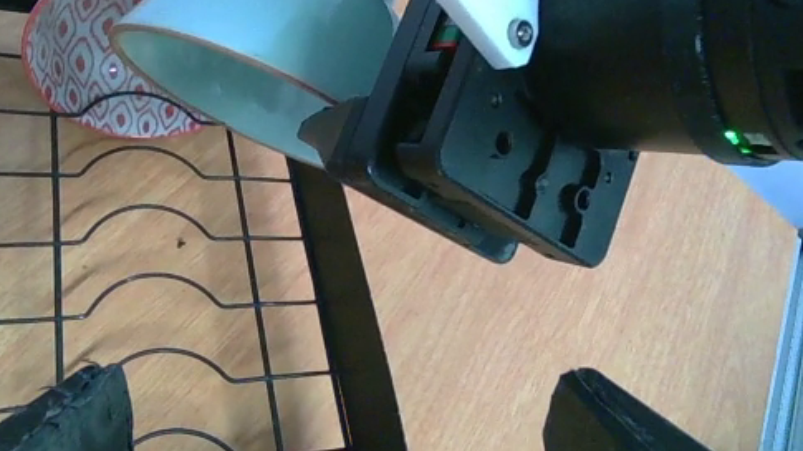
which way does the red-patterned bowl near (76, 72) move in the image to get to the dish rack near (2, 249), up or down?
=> down
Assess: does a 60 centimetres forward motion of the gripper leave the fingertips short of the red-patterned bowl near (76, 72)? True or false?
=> false
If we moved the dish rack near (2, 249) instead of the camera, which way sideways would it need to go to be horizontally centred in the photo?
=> right
